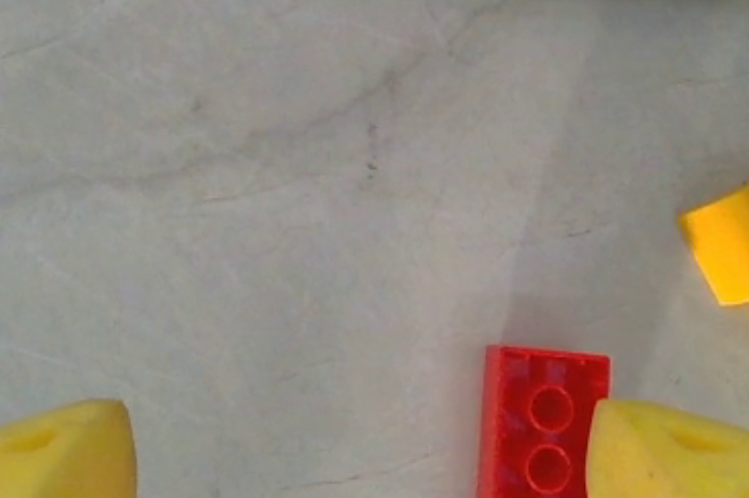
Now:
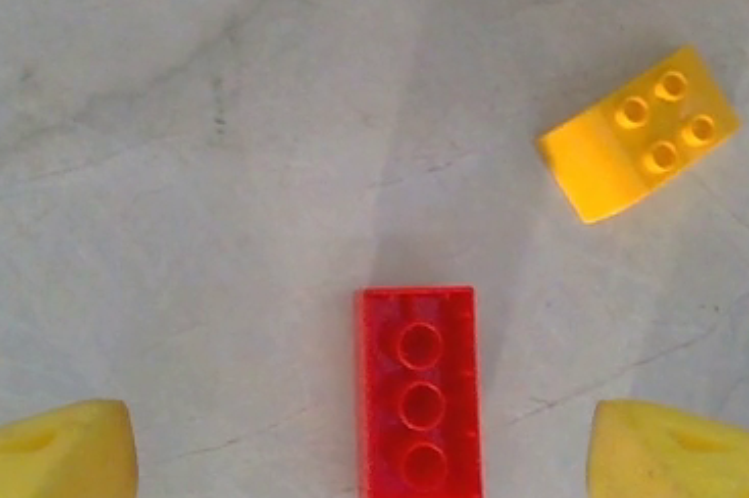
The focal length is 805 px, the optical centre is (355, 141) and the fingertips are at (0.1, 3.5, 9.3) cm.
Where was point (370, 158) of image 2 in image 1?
[512, 217]
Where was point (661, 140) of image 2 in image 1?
out of view
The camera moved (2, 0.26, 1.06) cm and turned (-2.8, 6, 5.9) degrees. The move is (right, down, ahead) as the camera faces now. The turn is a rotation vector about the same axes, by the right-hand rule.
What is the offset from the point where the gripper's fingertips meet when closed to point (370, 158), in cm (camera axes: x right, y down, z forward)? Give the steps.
Same point in image 1: (512, 217)
Lens distortion: small
With the camera's turn undone = (512, 217) rotated by (2.8, -6, -5.9) degrees = (431, 165)
Disparity in x = 431 - 370 = 61 px
Pixels from centre = 431 - 355 = 76 px
Depth = (focal length * move right - pixels from centre * move ahead) / disparity = (805 * 2 - 76 * 1.06) / 61 = (1610 - 80.56) / 61 = 1529.44 / 61 = 25.1 cm
Right of the camera = (x - centre x) * depth / focal length = (370 - 355) * 25.1 / 805 = 0.5 cm
Down from the camera = (y - centre y) * depth / focal length = (158 - 141) * 25.1 / 805 = 0.5 cm
From the fingertips = (right, down, depth) - fingertips = (0.5, 0.5, 25.1) - (0.1, 3.5, 9.3) = (0.4, -3.0, 15.8) cm
Between the fingers? no
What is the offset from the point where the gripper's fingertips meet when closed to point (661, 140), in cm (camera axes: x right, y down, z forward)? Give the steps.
Same point in image 1: out of view, so can't triangulate
Depth by eye: about 24.4 cm
Right of the camera = (x - centre x) * depth / focal length = (661 - 355) * 24.4 / 805 = 9.3 cm
Down from the camera = (y - centre y) * depth / focal length = (140 - 141) * 24.4 / 805 = 0.0 cm
From the fingertips = (right, down, depth) - fingertips = (9.3, 0.0, 24.4) - (0.1, 3.5, 9.3) = (9.2, -3.5, 15.1) cm
Between the fingers? no
